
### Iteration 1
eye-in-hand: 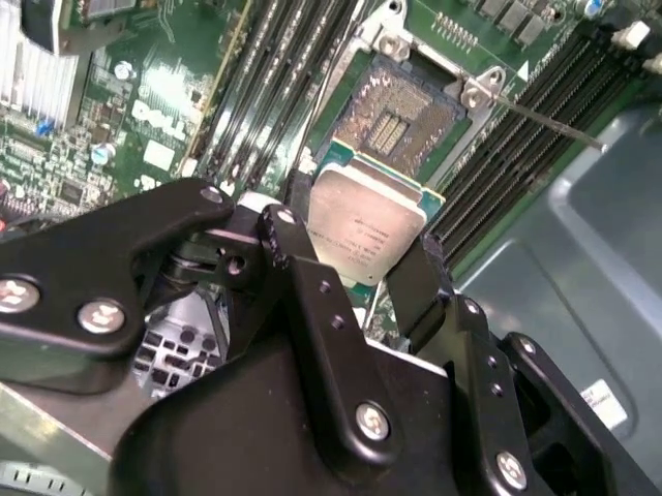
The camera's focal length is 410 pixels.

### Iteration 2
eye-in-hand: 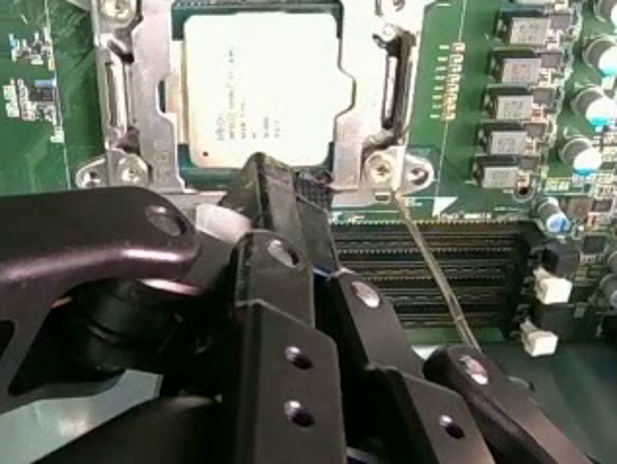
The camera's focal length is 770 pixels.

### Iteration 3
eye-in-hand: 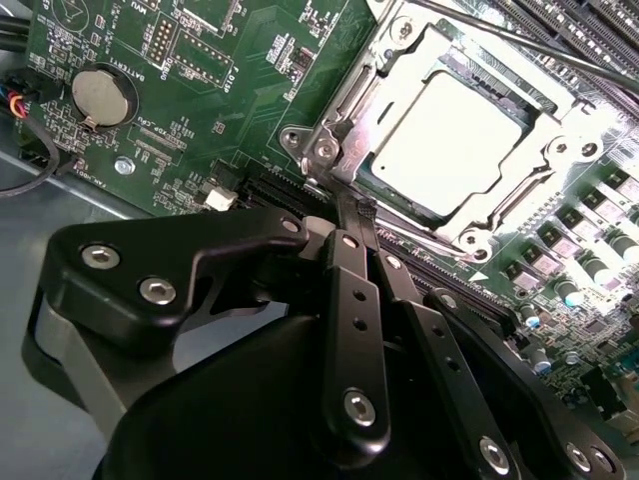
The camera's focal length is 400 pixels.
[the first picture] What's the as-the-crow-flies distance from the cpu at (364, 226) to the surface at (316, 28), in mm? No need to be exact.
About 92 millimetres apart.
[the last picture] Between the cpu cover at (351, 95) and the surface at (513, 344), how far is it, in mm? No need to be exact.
Estimated: 132 millimetres.
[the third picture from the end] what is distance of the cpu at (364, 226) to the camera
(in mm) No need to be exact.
Looks like 149 millimetres.
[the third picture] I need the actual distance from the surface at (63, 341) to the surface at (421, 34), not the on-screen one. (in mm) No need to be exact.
About 125 millimetres apart.
